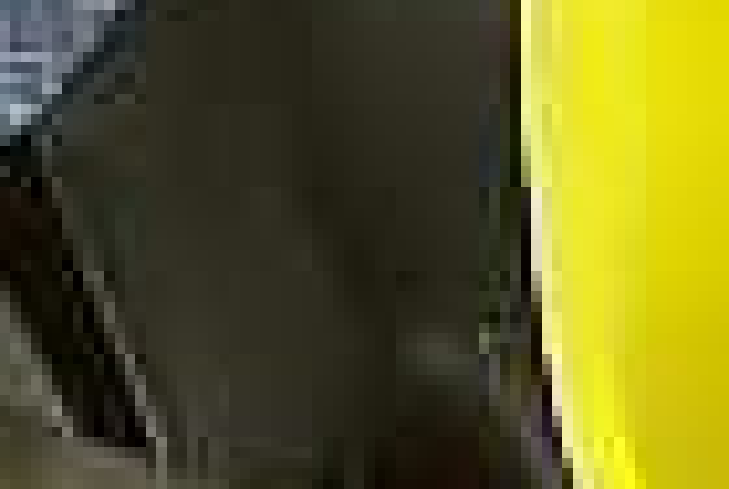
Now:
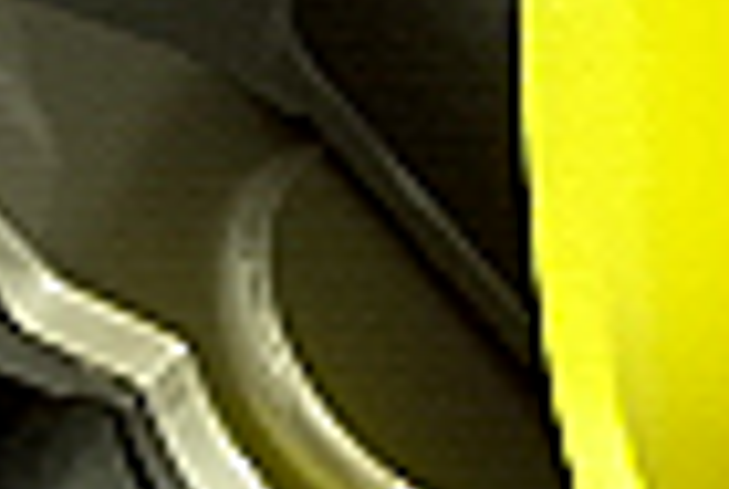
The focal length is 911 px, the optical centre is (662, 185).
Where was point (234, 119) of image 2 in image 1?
out of view
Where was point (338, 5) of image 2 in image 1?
[400, 475]
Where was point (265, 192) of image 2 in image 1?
out of view
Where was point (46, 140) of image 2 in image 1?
out of view
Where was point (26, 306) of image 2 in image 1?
out of view
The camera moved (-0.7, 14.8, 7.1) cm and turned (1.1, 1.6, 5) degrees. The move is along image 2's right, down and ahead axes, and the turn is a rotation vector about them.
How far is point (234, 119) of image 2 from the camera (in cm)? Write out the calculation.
Same point in image 1: out of view, so can't triangulate
Depth by eye ~ 20.7 cm
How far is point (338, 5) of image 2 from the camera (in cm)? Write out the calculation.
Same point in image 1: (400, 475)
Lens distortion: small
With the camera's turn undone = (400, 475) rotated by (-1.1, -1.6, -5) degrees = (398, 520)
Parallax in y = 520 - 5 = 515 px
Pixels from centre = 520 - 185 = 335 px
Depth = (focal length * move down - pixels from centre * move ahead) / parallax = (911 * 14.8 - 335 * 7.1) / 515 = (13482.8 - 2378.5) / 515 = 11104.3 / 515 = 21.6 cm
